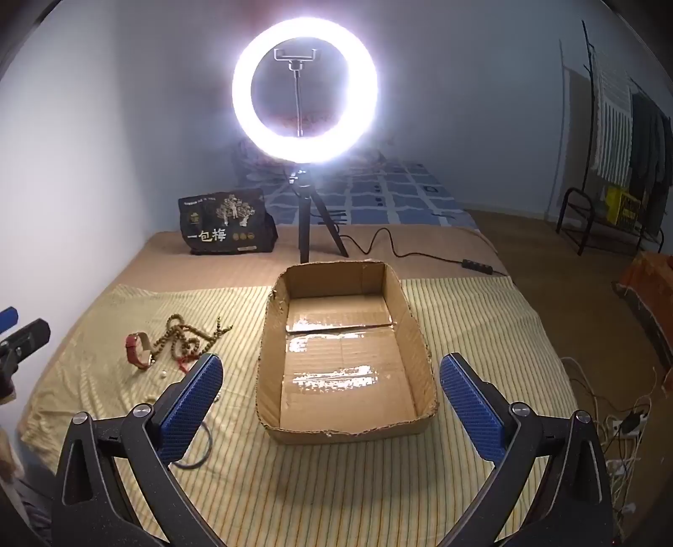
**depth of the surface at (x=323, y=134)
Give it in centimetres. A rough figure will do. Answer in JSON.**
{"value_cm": 37}

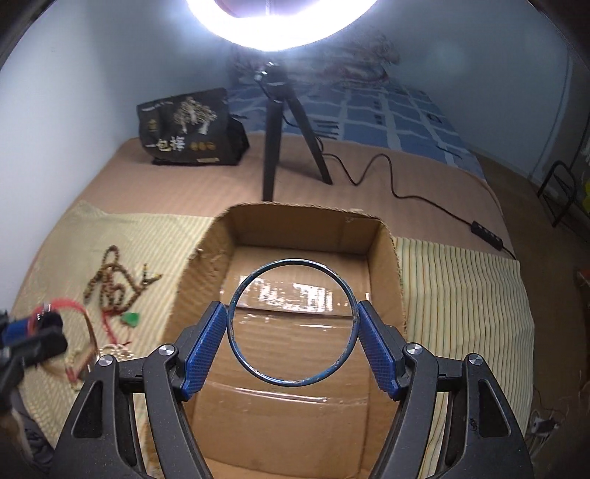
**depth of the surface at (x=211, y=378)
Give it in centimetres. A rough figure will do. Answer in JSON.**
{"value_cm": 18}

